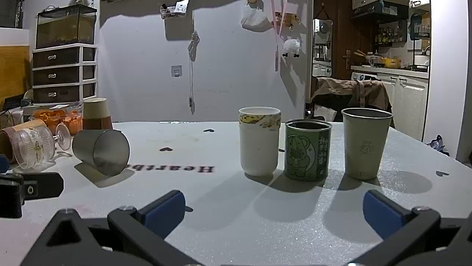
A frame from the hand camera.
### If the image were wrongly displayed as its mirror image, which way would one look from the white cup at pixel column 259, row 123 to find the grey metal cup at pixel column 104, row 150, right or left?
right

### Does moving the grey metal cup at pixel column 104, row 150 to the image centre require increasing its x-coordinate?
yes

